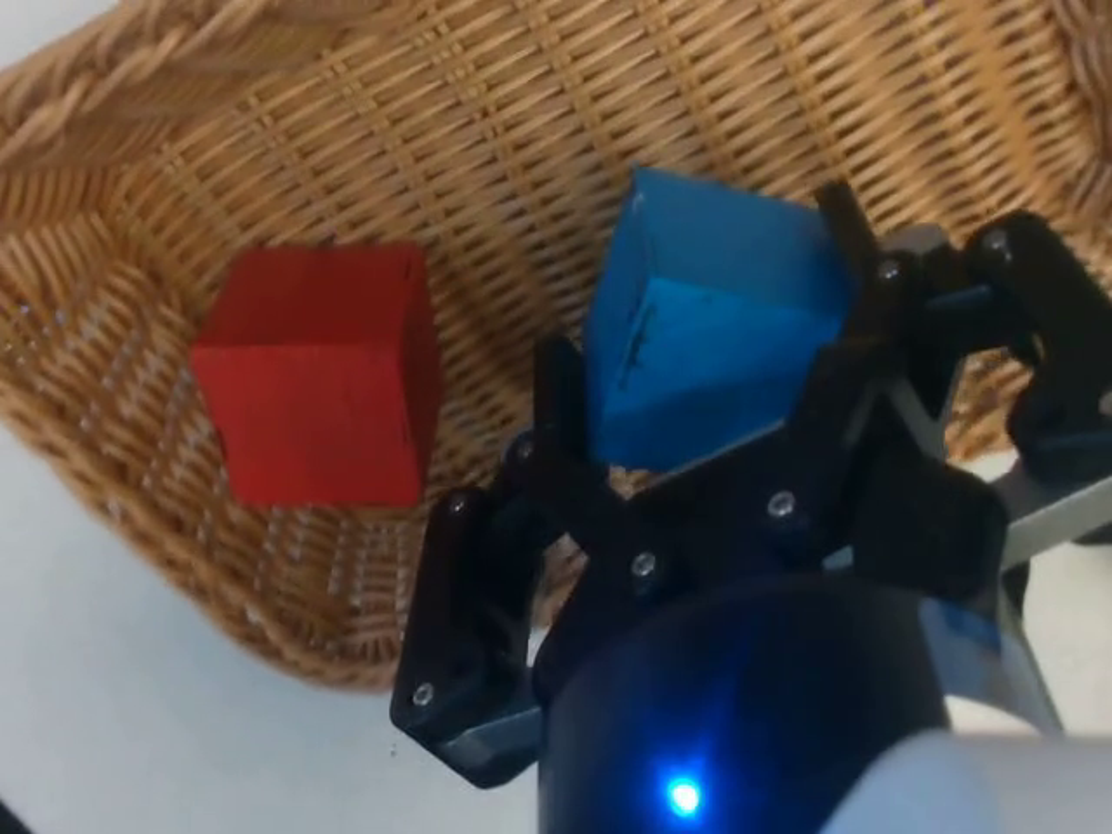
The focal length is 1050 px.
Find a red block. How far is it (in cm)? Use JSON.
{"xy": [315, 360], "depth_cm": 24.8}
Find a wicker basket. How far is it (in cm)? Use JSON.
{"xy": [191, 131], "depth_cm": 27.4}
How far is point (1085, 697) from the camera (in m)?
0.427
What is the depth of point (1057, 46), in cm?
26.4
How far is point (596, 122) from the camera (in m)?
0.274
